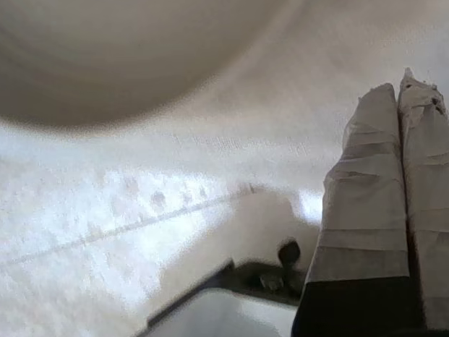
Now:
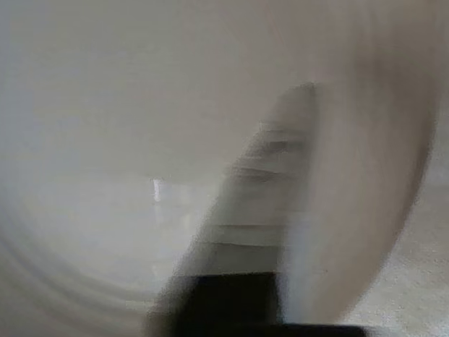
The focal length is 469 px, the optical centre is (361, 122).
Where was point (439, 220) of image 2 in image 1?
out of view
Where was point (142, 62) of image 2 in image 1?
out of view
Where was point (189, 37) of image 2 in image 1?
out of view
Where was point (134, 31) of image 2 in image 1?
out of view
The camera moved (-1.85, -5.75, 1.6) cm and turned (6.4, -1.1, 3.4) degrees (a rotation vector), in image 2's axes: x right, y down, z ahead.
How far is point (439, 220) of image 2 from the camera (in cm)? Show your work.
In image 1: out of view, so can't triangulate
Depth ≈ 12.7 cm
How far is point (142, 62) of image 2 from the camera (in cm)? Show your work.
In image 1: out of view, so can't triangulate
Depth ≈ 13.5 cm
